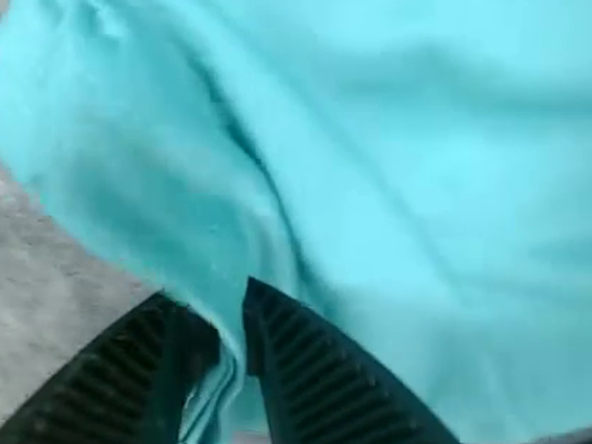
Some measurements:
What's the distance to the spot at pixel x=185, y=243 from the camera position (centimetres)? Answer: 13.0
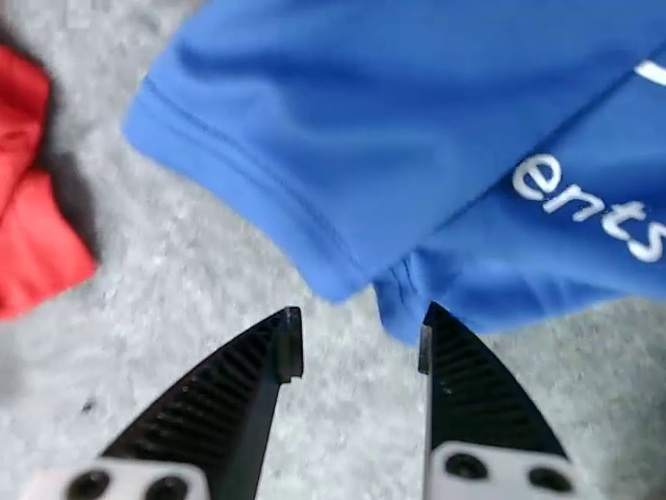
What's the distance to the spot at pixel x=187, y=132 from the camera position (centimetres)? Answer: 14.9
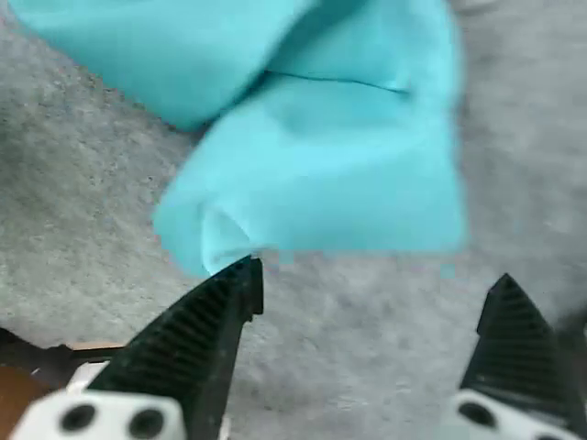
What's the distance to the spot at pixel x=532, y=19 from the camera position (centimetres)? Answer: 14.5
